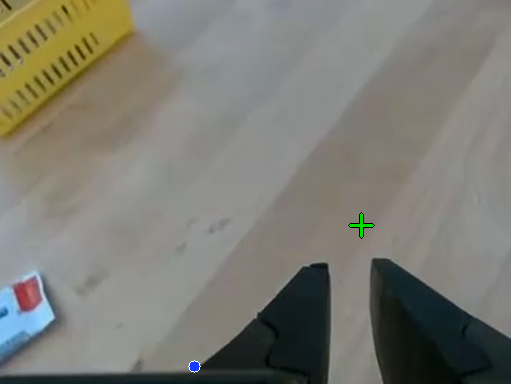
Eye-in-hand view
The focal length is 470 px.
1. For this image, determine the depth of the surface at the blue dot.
0.175 meters
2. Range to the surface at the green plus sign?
0.185 meters
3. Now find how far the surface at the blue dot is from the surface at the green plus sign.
0.083 meters
